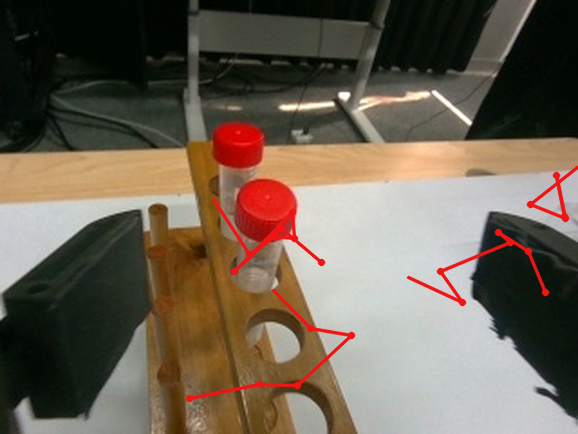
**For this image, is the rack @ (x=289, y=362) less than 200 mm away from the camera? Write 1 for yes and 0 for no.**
1

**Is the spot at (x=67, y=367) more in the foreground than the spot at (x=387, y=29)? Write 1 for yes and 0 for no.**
1

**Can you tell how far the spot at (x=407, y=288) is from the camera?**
About 291 mm

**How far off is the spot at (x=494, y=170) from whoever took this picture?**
About 483 mm

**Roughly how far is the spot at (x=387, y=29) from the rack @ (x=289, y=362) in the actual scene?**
About 2323 mm

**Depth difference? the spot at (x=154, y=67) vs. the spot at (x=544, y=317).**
About 1822 mm

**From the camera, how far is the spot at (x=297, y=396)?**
About 217 mm

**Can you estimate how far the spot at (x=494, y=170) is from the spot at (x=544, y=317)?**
About 459 mm

